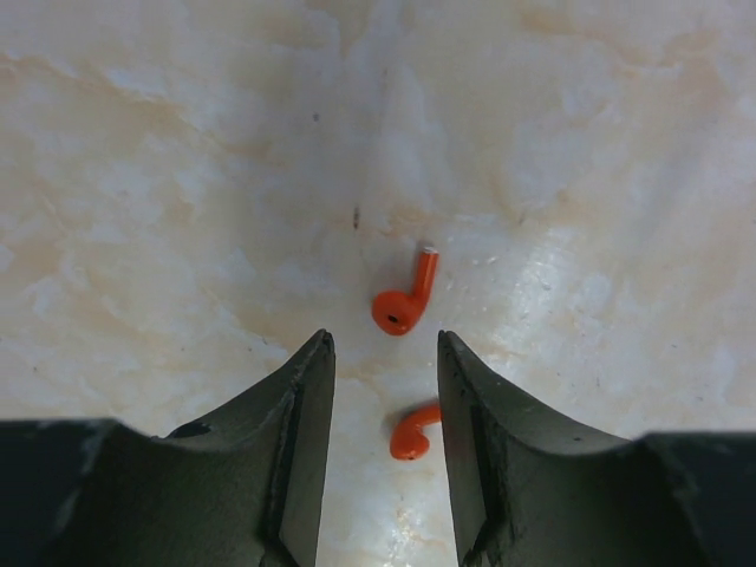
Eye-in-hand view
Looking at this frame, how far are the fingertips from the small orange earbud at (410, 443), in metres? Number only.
0.049
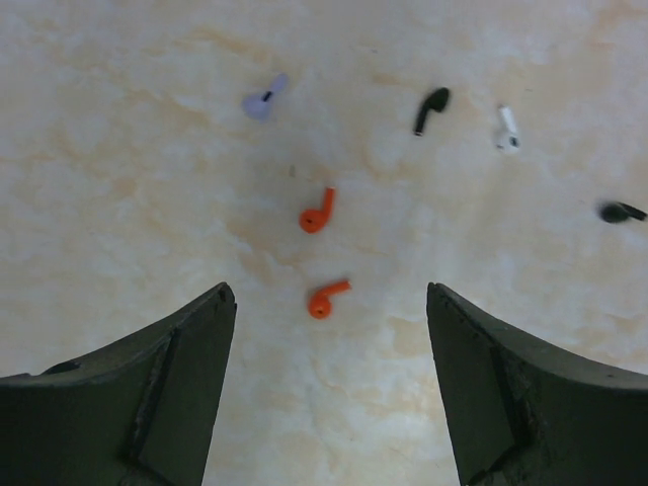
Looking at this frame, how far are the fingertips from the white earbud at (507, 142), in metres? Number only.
0.176
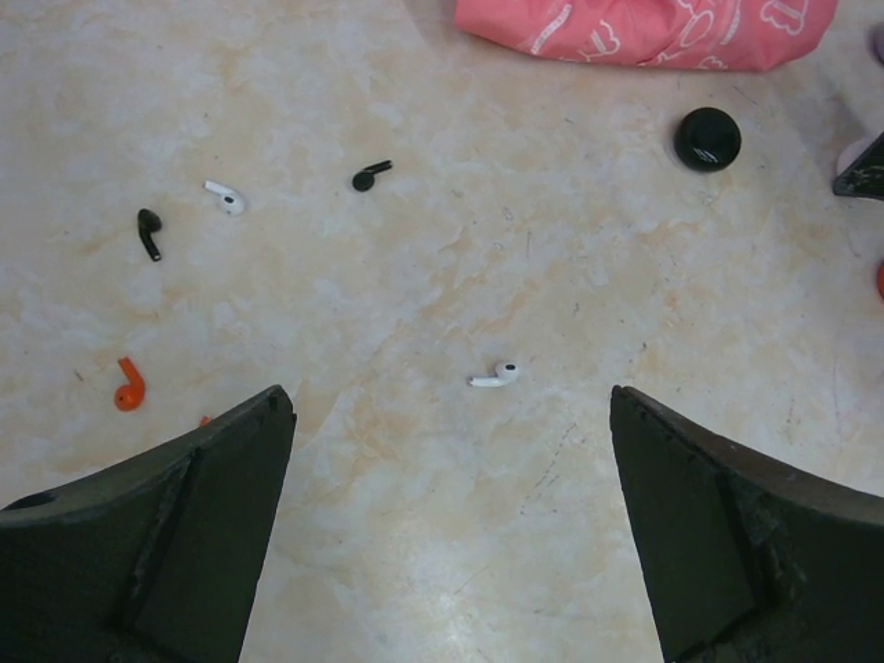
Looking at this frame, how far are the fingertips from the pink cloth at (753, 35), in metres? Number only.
0.409
